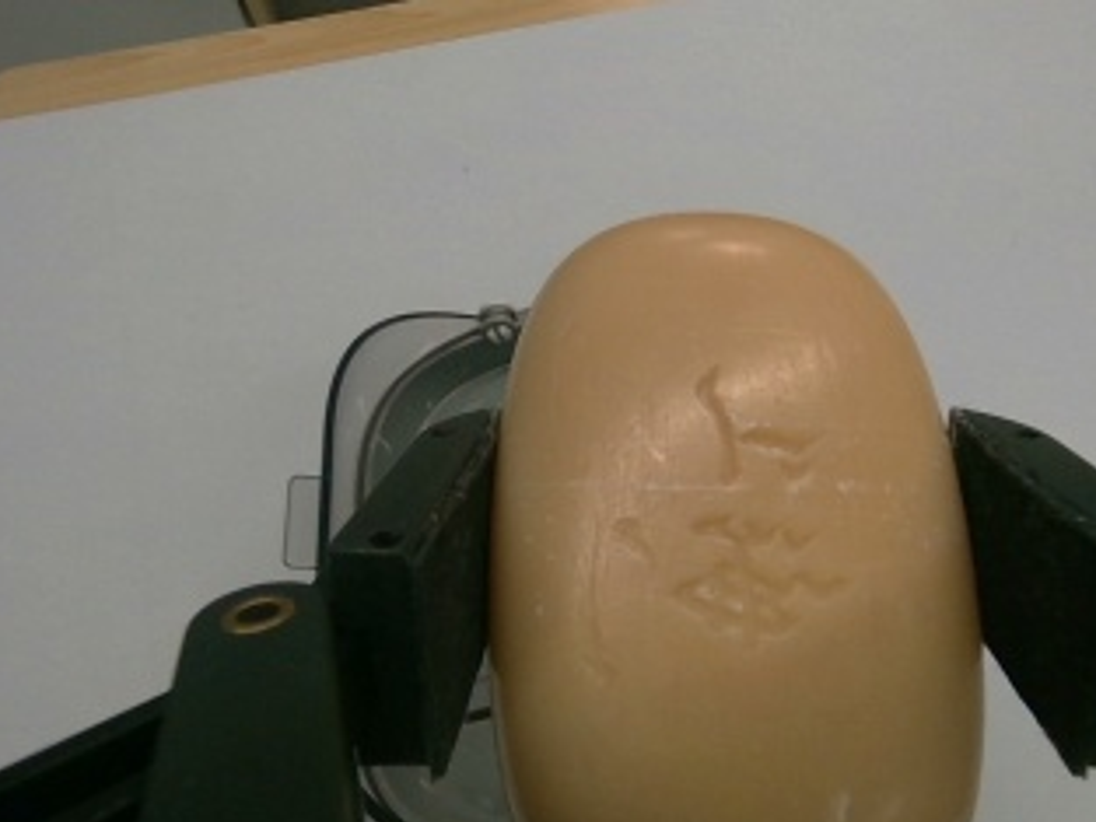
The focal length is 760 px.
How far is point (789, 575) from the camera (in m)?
0.076
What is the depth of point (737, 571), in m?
0.076
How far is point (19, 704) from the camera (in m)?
0.189
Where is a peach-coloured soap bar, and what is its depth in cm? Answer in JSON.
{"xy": [733, 624], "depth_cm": 7.4}
